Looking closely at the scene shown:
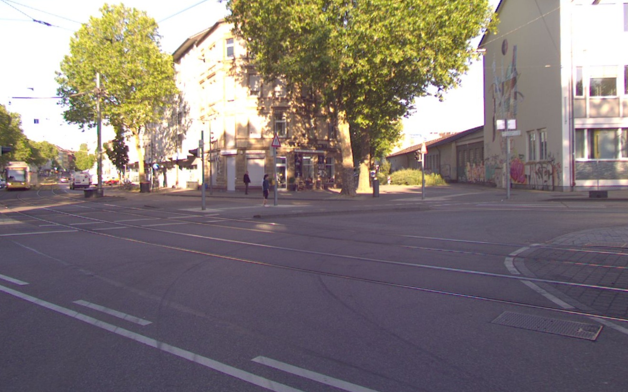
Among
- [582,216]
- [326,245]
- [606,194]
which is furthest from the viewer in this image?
[606,194]

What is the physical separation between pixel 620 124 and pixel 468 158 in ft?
66.6

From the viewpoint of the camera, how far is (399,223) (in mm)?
14879

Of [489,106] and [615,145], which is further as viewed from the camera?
[489,106]

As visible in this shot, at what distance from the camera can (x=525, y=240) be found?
1111 cm

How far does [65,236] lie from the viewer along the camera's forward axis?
12.3 meters

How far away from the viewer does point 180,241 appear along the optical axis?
1143 centimetres

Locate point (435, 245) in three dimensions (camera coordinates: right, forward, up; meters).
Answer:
(2.53, 10.23, -0.99)

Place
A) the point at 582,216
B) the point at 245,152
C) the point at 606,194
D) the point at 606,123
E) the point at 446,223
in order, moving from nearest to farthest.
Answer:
the point at 446,223 → the point at 582,216 → the point at 606,194 → the point at 606,123 → the point at 245,152

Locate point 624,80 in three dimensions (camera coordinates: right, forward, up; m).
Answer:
(18.76, 29.71, 6.85)

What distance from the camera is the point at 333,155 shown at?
153ft

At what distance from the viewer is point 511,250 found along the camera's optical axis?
31.1 feet

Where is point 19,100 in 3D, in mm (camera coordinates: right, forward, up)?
(-19707, 30529, 6210)

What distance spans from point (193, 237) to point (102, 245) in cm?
225

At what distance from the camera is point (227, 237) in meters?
12.1

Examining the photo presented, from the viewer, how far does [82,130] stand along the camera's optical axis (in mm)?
46750

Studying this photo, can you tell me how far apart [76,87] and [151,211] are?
97.6 ft

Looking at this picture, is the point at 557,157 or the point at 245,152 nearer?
the point at 557,157

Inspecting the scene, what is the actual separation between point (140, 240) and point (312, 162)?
33353mm

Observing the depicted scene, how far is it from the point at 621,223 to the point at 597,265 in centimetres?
720

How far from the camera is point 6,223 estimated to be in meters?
16.3

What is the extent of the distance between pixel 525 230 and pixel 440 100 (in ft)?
83.5

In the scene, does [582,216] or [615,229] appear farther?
[582,216]
